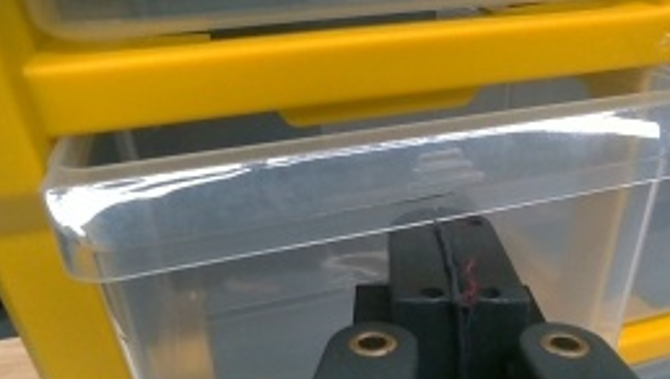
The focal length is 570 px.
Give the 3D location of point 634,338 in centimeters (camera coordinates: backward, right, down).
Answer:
(-16.2, 9.2, 4.5)

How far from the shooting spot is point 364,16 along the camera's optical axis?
107 mm

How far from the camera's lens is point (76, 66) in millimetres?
92

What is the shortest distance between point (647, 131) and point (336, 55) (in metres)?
0.064

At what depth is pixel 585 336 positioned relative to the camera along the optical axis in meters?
0.072

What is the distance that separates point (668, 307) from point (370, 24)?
0.436 ft

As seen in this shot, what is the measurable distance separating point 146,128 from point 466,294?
0.205 feet

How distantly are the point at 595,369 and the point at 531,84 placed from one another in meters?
0.071

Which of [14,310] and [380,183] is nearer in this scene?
[380,183]

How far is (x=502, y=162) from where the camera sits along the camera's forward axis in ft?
0.329

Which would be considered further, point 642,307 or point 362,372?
point 642,307

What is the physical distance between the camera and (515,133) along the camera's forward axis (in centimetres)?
10.3

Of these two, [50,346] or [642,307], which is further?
[642,307]

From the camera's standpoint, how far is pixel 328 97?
10.3cm

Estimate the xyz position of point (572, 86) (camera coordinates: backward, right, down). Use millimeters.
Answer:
(-123, 53, -23)

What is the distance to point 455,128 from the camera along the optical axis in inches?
4.06

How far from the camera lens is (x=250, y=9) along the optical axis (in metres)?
0.100
